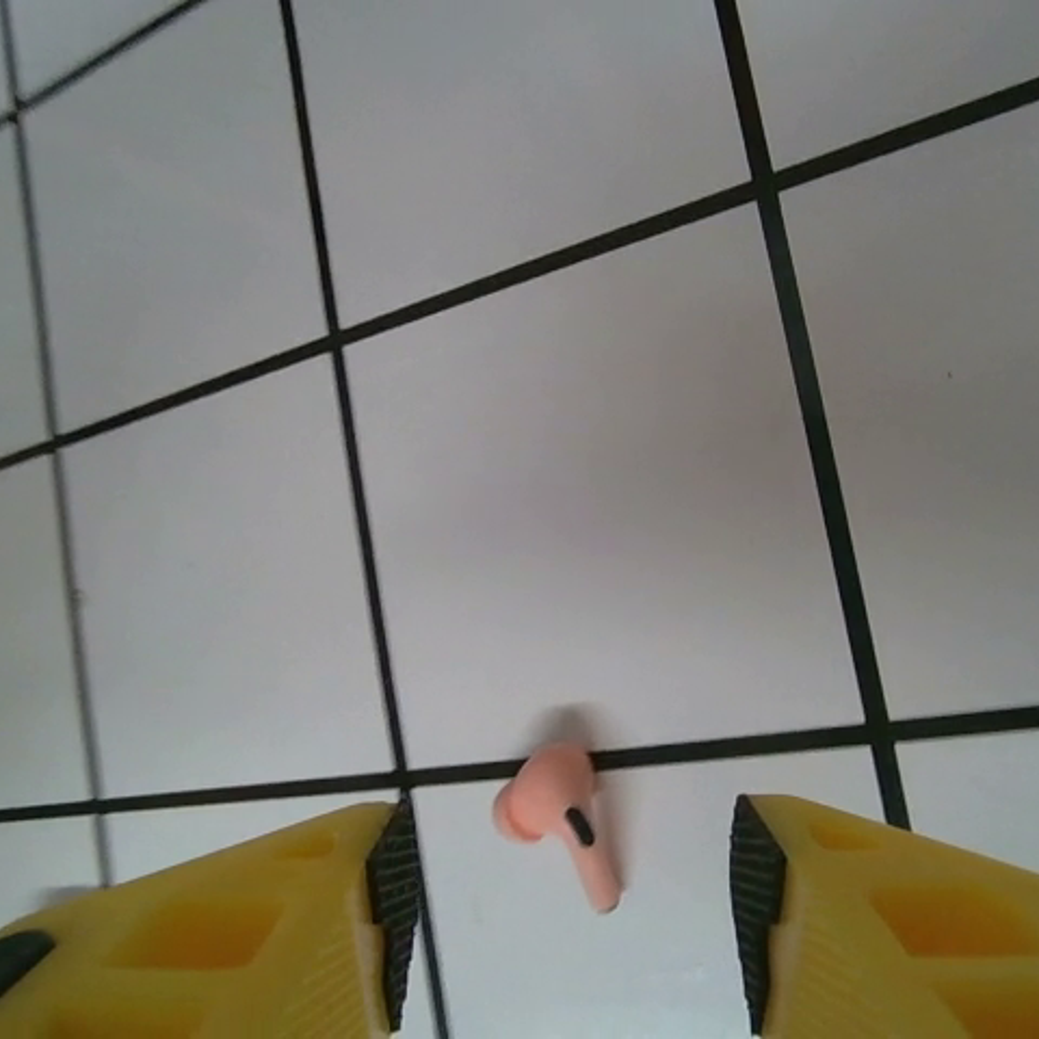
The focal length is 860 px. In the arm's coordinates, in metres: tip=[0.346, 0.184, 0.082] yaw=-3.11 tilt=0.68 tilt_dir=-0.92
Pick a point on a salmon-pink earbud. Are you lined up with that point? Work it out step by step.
Salmon-pink earbud: at (546, 799)
Where the gripper would land if lowered vertically: (735, 739)
Error right in the image ≈ -0.032 m
Error up in the image ≈ -0.010 m
Image right, in the arm's axes = (cos(yaw), sin(yaw)) = (cos(-3.11), sin(-3.11)) = (-1.000, -0.032)
Image up, in the arm's axes = (-sin(yaw), cos(yaw)) = (0.032, -1.000)
Move = error right × image right + error up × image up = -0.032 × (-1.000, -0.032) + (-0.010) × (0.032, -1.000) = (0.032, 0.011) m
Target = tip + move = (0.346, 0.184) + (0.032, 0.011) = (0.378, 0.195) m
Distance to move = √(0.032² + 0.011²) = 0.034 m
Lined up (within 0.02 m)? 0.034 ≥ 0.02, so no
